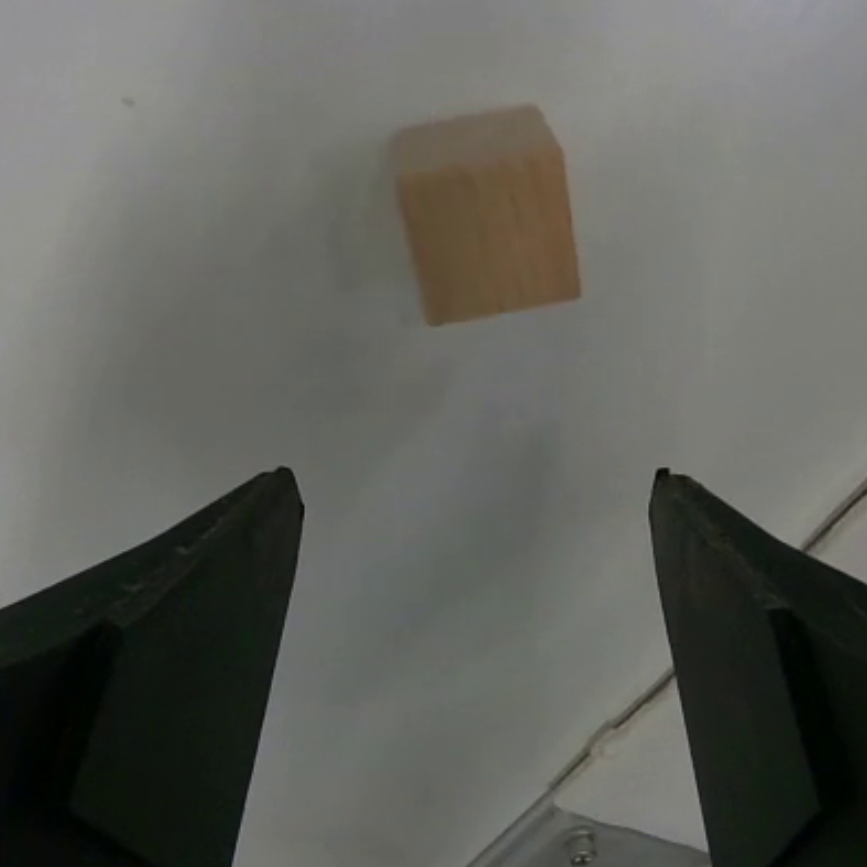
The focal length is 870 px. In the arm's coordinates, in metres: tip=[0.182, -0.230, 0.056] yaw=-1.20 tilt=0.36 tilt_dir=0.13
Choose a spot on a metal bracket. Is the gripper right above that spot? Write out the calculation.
Metal bracket: pixel (590, 859)
Going straight down, the gripper lands at: (455, 347)
Gap right in the picture ≈ 0.038 m
Gap up in the picture ≈ -0.198 m
Picture right, in the arm's axes = (cos(yaw), sin(yaw)) = (cos(-1.20), sin(-1.20)) = (0.362, -0.932)
Picture up, in the arm's axes = (-sin(yaw), cos(yaw)) = (0.932, 0.362)
Move = gap right × picture right + gap up × picture up = 0.038 × (0.362, -0.932) + (-0.198) × (0.932, 0.362) = (-0.171, -0.107) m
Target = tip + move = (0.182, -0.230) + (-0.171, -0.107) = (0.011, -0.337) m
Length of the move = √((-0.171)² + (-0.107)²) = 0.202 m
Lined up (within 0.02 m)? 0.202 ≥ 0.02, so no
